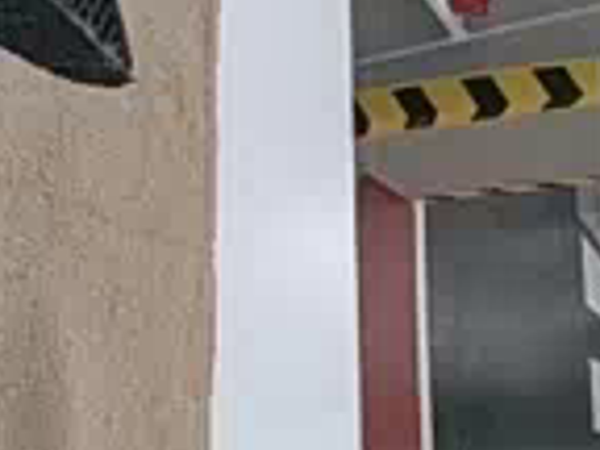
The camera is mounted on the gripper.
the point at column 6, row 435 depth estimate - 31.5 centimetres
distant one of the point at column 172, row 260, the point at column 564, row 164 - the point at column 564, row 164
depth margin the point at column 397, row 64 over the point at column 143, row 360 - 198.3 centimetres
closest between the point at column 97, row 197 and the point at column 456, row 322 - the point at column 97, row 197
